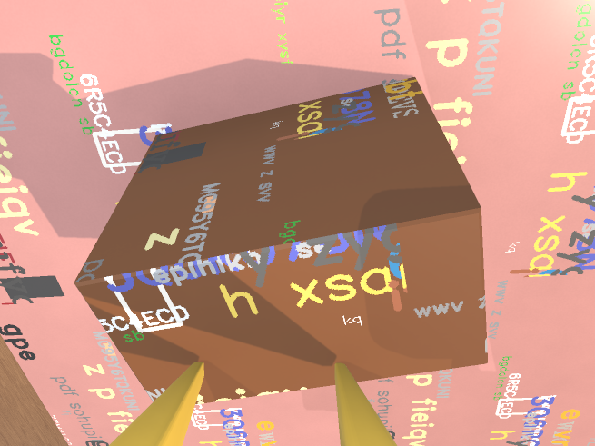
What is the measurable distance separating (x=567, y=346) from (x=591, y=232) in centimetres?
7.3

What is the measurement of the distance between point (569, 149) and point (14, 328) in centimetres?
26.5

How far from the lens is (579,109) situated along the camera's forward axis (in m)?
0.183

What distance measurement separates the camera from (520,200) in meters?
0.205

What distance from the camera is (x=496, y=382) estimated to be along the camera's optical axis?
10.75 inches

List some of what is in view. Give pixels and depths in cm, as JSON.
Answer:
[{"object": "box", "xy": [295, 250], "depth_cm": 11.6}]

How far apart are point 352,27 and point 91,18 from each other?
0.086m

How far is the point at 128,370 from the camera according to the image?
0.891 ft

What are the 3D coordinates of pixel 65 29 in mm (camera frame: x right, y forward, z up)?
(-77, 169, 65)

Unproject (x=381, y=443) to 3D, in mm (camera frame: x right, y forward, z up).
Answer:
(16, 95, -41)

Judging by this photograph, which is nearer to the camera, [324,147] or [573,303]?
[324,147]

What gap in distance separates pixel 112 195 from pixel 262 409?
0.154 meters

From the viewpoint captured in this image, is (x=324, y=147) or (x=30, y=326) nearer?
(x=324, y=147)

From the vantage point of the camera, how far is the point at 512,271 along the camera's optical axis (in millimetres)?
227

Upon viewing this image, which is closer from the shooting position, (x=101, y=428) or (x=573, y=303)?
(x=573, y=303)

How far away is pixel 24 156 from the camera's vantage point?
0.198m

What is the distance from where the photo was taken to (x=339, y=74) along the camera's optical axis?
0.580 ft

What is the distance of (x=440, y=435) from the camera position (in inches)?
11.90
